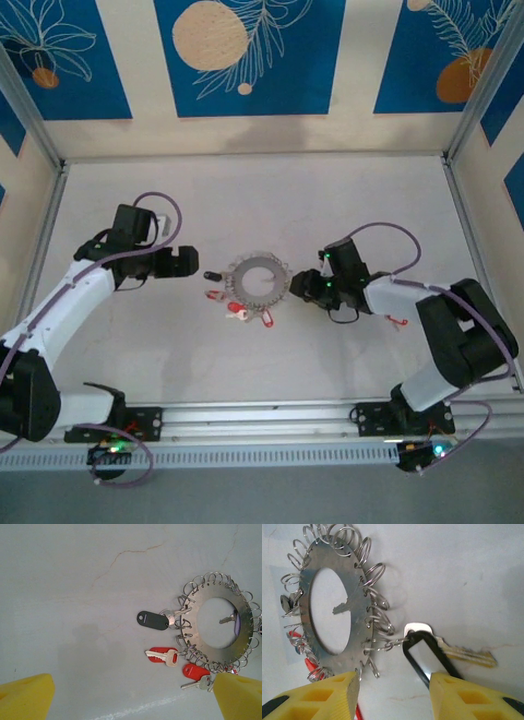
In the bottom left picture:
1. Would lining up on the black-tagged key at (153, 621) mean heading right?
Yes
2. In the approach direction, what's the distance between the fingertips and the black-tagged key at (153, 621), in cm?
Roughly 14.3 centimeters
